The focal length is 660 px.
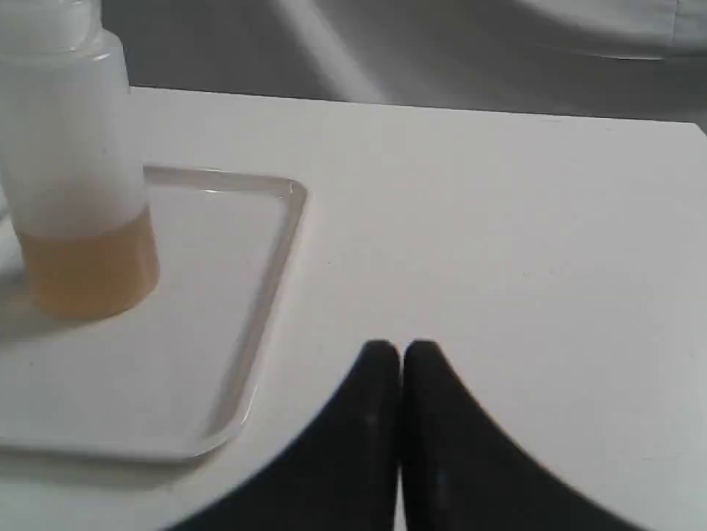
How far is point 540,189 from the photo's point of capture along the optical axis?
1.833 feet

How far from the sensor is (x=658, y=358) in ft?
1.289

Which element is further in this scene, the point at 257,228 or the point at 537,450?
the point at 257,228

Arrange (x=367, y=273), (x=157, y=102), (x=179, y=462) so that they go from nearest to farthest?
(x=179, y=462), (x=367, y=273), (x=157, y=102)

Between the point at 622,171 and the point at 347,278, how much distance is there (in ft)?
1.043

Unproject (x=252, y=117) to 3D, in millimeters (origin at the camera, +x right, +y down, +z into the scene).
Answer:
(-95, -140, 628)

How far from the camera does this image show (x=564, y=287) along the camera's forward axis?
446 mm

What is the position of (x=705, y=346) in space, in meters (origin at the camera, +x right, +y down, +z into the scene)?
(0.221, 0.051, 0.405)

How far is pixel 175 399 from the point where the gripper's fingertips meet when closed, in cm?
24.7

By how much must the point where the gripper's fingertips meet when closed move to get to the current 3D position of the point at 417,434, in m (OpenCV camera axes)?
(-0.001, -0.001, -0.032)

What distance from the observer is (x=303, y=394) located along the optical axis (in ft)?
1.153

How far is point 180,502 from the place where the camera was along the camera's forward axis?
11.68 inches

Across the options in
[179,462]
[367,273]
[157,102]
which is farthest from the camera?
[157,102]

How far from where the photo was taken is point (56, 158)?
0.332 metres

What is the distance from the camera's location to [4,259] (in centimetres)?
42.3

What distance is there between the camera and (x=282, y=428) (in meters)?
0.333

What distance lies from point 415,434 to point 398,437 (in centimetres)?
1.2

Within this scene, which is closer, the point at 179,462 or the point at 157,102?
the point at 179,462

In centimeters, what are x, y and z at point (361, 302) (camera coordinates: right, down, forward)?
(0.5, 2.3, 41.5)

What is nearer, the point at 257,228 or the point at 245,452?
the point at 245,452

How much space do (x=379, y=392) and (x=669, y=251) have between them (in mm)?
465

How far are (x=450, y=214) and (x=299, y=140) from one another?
16.7 cm

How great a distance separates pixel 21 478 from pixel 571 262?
0.360 m

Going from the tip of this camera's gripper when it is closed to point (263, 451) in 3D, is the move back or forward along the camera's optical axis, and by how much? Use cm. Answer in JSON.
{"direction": "forward", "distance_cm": 19.9}

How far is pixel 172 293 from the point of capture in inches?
16.13

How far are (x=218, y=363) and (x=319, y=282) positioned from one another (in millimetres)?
92

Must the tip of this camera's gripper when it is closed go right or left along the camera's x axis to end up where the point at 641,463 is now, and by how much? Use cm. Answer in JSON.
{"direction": "right", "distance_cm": 13.6}
